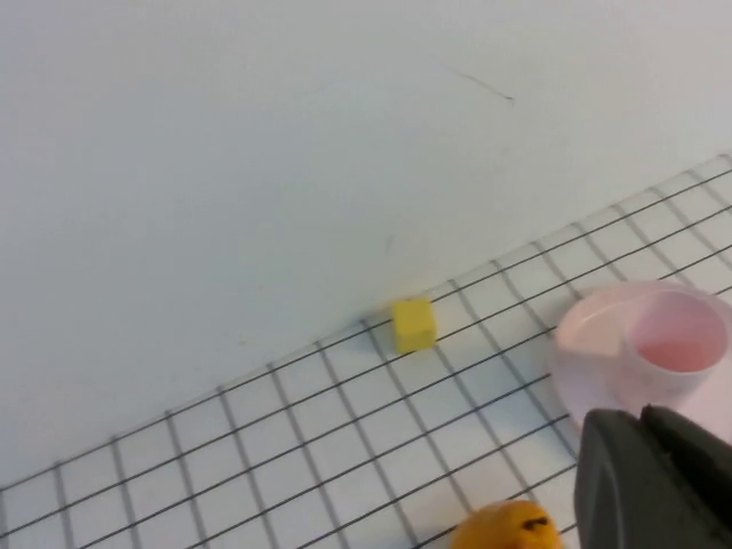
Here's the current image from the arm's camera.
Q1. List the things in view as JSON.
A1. ["yellow block", "pink cup", "pink plate", "rounded orange object", "dark gripper", "pale wall"]

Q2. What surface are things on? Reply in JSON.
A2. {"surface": "white with a dark grid pattern"}

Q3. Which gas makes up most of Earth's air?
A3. Nitrogen

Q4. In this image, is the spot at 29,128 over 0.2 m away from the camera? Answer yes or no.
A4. yes

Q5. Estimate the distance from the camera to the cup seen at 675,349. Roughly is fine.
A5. 0.62 m

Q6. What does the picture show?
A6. A small yellow block, a pink cup on a pink plate and a rounded orange object sit on a white surface with a dark grid, with a dark gripper at the lower right edge.

